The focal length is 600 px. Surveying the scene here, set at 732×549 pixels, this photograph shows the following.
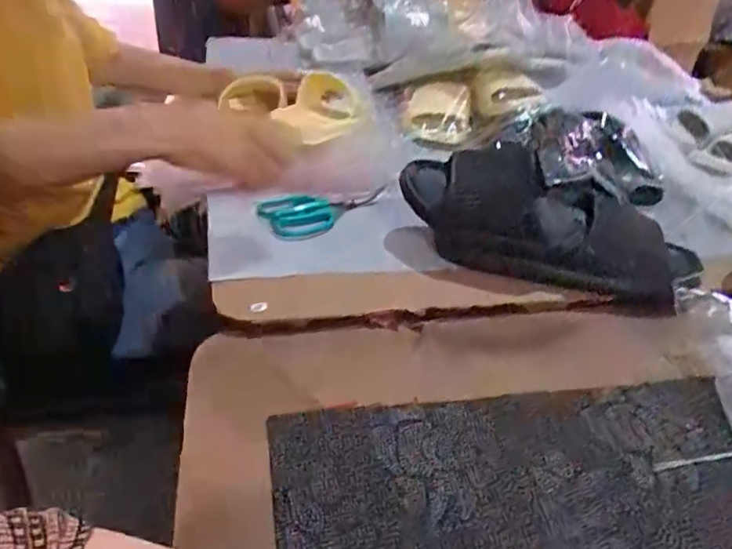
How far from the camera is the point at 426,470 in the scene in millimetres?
416

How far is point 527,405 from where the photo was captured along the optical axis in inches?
18.47

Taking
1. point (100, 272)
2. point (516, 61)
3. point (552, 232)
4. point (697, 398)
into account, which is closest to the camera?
point (697, 398)

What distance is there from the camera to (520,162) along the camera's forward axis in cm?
58.7

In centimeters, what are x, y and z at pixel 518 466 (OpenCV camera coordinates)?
(10.8, 13.5, 42.4)

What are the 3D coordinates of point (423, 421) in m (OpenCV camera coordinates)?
(0.043, 0.109, 0.447)

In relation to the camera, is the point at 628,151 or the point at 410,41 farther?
the point at 410,41

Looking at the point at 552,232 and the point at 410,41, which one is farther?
the point at 410,41

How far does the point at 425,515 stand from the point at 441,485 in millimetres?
25

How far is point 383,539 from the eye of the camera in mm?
377

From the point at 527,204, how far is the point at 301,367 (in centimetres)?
27.8

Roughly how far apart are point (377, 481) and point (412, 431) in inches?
1.99

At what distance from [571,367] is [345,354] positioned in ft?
0.707

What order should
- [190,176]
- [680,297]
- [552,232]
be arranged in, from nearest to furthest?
[680,297]
[552,232]
[190,176]

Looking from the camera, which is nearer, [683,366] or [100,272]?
[683,366]

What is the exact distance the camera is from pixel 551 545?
0.381 metres

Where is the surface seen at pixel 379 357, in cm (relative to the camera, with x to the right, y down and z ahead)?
(1.3, 7.7, 55.6)

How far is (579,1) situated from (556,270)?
6.514ft

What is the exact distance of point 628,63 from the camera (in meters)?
1.359

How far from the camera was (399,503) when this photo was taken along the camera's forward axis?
0.395 metres

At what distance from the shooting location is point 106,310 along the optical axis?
2.856 feet

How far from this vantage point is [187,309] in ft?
3.238

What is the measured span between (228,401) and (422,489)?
0.218 meters
